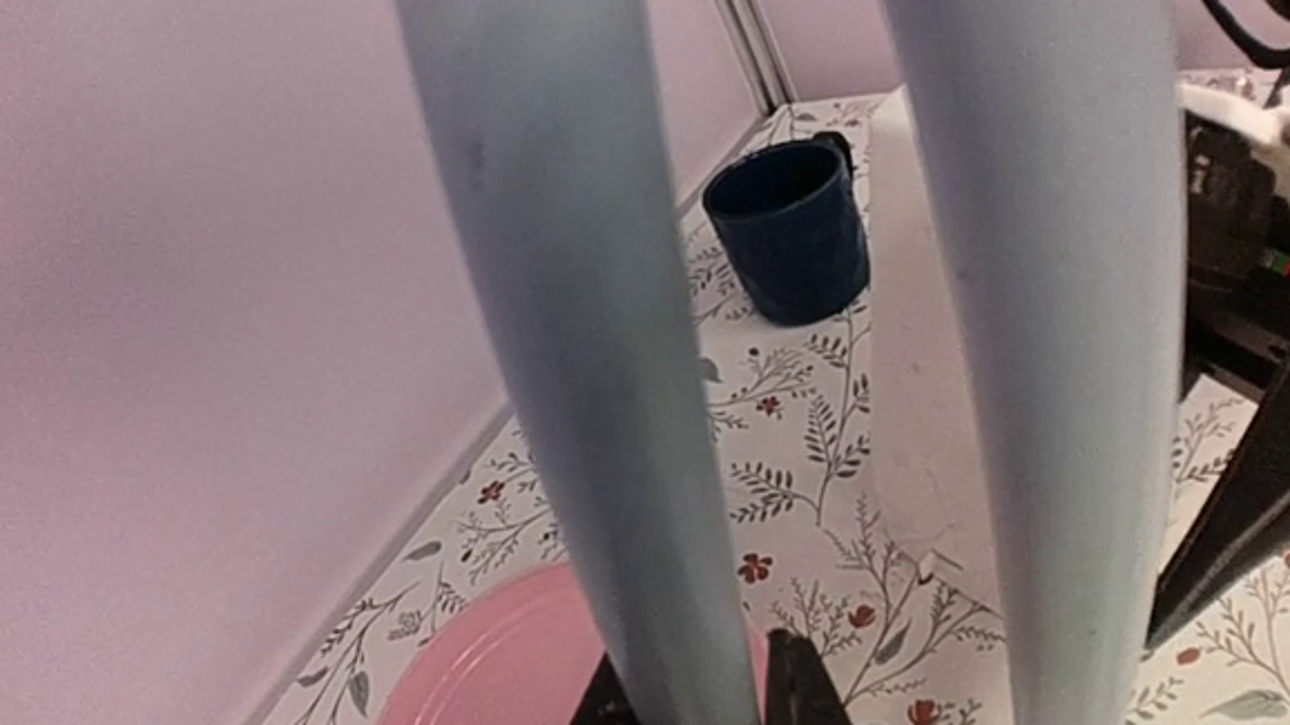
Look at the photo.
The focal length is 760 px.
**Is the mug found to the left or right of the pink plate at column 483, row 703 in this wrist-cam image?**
right

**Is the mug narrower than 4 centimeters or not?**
no

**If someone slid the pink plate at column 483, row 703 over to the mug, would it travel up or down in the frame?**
up

